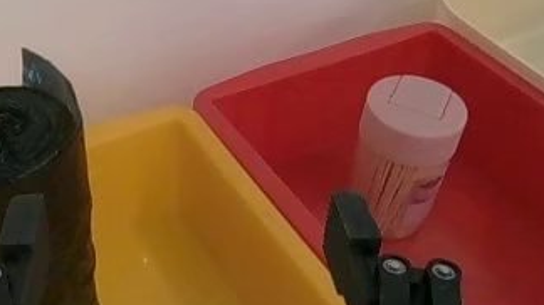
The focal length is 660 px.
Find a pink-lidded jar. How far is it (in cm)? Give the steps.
Location: (412, 124)
Opposite edges: (359, 140), (444, 171)
Span in the image = sqrt((444 - 359)^2 + (171 - 140)^2) = 90 px
Real span: about 4.7 cm
Distance from the camera = focal length * real span / span in the image = 660 * 4.7 / 90 = 34.5 cm
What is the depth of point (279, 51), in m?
0.46
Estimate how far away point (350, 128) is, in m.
0.45
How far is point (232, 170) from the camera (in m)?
0.33
